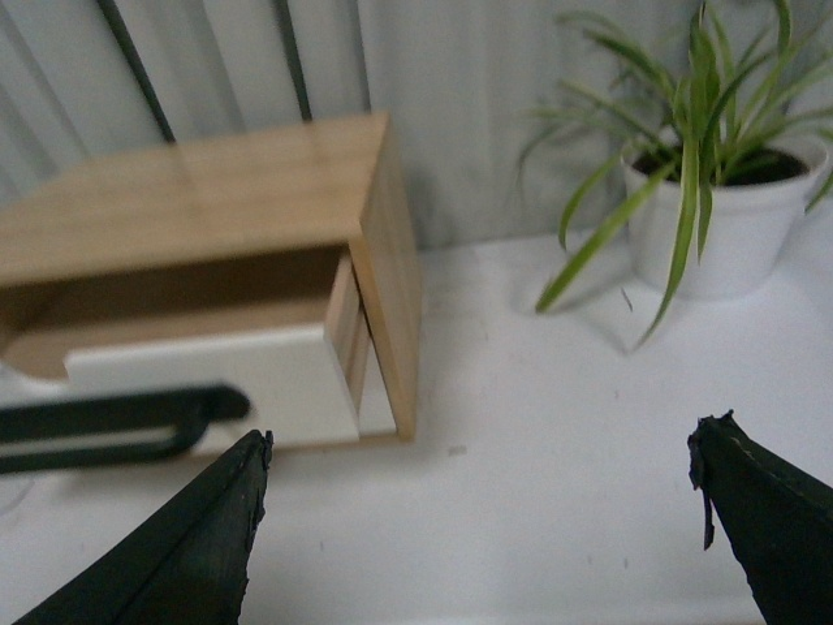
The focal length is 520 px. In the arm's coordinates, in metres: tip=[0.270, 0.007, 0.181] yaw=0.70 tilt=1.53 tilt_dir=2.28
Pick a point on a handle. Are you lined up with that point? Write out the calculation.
Handle: pixel (111, 423)
Where the gripper would land, going straight down: below the image
Gap right in the image: about -0.188 m
Gap up in the image: about 0.127 m
Image right, in the arm's axes = (cos(yaw), sin(yaw)) = (cos(0.70), sin(0.70)) = (0.765, 0.644)
Image up, in the arm's axes = (-sin(yaw), cos(yaw)) = (-0.644, 0.765)
Move = gap right * image right + gap up * image up = -0.188 * (0.765, 0.644) + 0.127 * (-0.644, 0.765) = (-0.226, -0.024) m
New position = tip + move = (0.270, 0.007) + (-0.226, -0.024) = (0.044, -0.017) m
Distance to move = sqrt((-0.226)^2 + (-0.024)^2) = 0.227 m
Lined up (within 0.02 m)? 0.227 >= 0.02, so no
